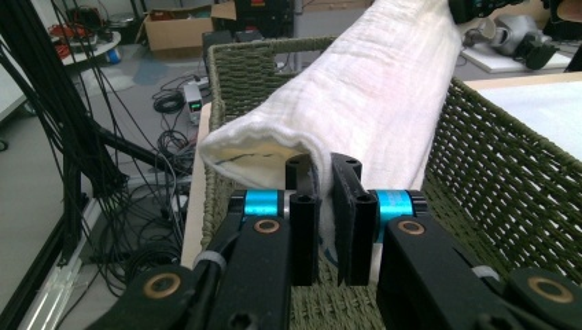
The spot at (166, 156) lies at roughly 1.32 m from the camera.
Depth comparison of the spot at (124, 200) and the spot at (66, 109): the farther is the spot at (124, 200).
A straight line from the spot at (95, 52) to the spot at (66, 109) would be 1.59 m long.
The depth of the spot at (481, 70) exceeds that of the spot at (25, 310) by 1.30 m.
